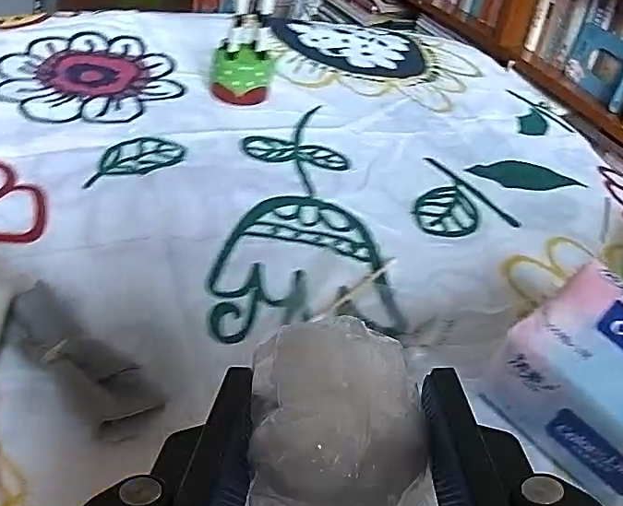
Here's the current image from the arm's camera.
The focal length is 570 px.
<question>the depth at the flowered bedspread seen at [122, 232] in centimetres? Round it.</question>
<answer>28 cm</answer>
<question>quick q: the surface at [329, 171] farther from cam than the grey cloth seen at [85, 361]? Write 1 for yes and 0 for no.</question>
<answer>1</answer>
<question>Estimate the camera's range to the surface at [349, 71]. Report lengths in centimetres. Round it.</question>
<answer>48 cm</answer>
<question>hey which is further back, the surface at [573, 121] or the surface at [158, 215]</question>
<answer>the surface at [573, 121]</answer>
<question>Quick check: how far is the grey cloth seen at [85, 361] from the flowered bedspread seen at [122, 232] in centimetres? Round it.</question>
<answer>10 cm</answer>
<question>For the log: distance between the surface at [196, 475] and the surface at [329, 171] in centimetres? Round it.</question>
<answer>28 cm</answer>
